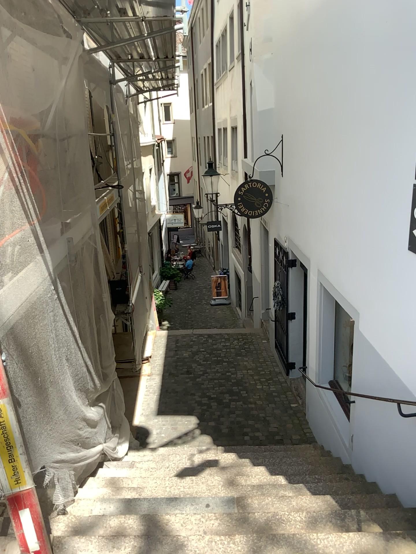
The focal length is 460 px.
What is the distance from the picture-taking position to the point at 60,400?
3115 millimetres

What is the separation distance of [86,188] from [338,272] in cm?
254

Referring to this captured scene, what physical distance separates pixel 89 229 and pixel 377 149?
8.83 feet

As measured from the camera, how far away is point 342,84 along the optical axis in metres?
3.84

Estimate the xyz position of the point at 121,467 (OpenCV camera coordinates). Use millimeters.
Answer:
(-812, 1784, 4277)

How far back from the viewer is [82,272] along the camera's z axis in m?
4.08

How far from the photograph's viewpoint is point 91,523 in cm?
289

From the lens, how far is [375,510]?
2980 mm

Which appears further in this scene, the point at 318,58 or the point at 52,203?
the point at 318,58

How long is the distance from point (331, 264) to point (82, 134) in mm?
2680

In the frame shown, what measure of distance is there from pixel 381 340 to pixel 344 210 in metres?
1.22

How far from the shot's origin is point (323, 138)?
14.7ft

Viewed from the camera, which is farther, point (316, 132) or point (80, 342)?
point (316, 132)

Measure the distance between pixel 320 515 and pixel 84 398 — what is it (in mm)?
2005

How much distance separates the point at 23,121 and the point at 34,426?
5.66ft

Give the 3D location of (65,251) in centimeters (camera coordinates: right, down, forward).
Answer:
(-109, -18, 349)

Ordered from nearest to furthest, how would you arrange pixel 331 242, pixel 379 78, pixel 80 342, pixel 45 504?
pixel 45 504, pixel 379 78, pixel 80 342, pixel 331 242

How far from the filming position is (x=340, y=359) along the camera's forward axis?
443 centimetres

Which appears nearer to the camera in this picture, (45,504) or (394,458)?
(45,504)

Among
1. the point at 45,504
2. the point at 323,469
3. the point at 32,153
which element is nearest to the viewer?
the point at 45,504

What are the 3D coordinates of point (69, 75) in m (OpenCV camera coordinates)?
(-1.00, -1.44, 3.31)

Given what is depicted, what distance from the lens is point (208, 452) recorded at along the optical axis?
4.78 metres

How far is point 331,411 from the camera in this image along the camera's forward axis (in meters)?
4.75
